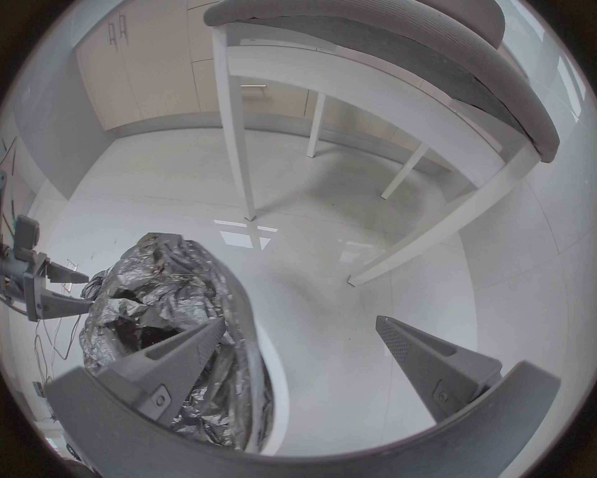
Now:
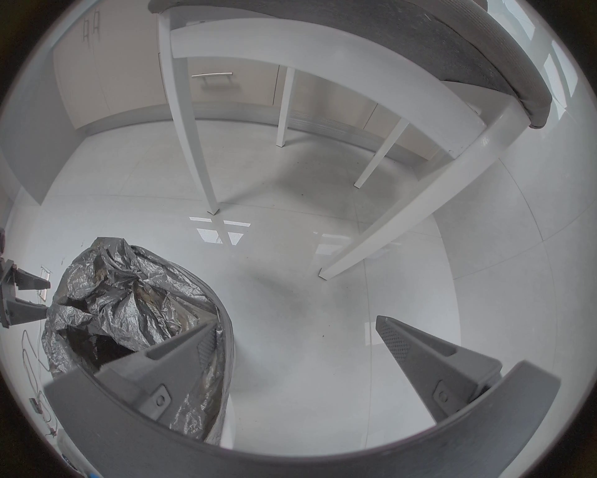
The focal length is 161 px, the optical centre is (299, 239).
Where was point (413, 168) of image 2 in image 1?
[437, 179]
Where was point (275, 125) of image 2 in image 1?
[306, 136]
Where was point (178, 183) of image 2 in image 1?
[215, 189]
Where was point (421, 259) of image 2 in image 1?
[443, 270]
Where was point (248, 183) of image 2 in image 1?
[282, 192]
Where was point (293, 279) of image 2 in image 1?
[324, 284]
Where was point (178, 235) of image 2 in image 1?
[216, 238]
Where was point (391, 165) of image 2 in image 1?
[416, 175]
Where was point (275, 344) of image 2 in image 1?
[305, 344]
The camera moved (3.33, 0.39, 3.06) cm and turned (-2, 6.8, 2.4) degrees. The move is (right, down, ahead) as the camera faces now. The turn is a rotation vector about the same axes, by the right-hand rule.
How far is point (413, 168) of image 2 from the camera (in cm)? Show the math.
Match in image 1: (437, 179)
Lens distortion: too large to triangulate
Depth by eye ≈ 75.4 cm
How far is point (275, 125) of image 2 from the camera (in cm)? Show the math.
Match in image 1: (306, 136)
Lens distortion: too large to triangulate
Depth by eye ≈ 62.8 cm
